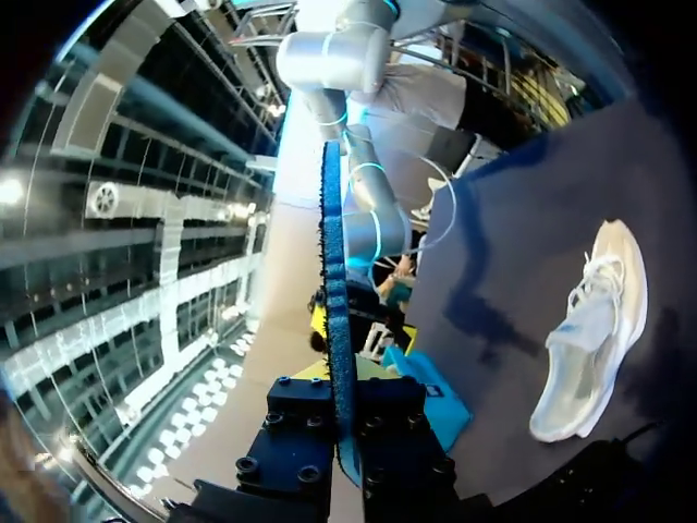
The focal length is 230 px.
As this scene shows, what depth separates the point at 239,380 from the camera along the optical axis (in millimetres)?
2044

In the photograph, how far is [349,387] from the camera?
7.0 cm

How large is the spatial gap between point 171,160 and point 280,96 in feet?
13.311

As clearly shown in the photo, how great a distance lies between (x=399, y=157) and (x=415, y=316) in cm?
162.6

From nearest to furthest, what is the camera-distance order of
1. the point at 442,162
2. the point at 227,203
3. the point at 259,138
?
the point at 442,162 → the point at 227,203 → the point at 259,138

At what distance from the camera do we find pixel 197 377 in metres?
4.682

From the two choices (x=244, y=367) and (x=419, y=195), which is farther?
(x=244, y=367)

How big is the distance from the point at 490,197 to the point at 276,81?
7.519 metres

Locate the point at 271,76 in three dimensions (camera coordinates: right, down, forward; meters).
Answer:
(-2.222, -5.679, 4.867)

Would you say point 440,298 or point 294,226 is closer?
point 440,298

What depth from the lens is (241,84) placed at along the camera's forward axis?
13.646 ft

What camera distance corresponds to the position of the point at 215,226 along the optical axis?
5.376 metres

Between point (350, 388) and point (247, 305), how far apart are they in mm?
7813

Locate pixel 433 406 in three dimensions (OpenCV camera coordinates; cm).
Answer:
(19.2, 30.5, 41.0)

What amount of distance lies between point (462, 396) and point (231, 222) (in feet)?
22.521

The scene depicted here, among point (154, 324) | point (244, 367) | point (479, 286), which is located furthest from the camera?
point (154, 324)

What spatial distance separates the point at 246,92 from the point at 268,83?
970mm

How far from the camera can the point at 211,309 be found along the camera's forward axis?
18.810ft

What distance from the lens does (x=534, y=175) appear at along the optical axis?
1.156 ft

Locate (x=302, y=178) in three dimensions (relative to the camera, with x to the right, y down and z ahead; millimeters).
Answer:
(-372, -751, 1828)

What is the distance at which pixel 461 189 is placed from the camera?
734 mm

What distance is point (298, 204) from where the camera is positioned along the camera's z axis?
7.428 feet

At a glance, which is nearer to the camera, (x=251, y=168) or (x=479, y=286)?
(x=479, y=286)
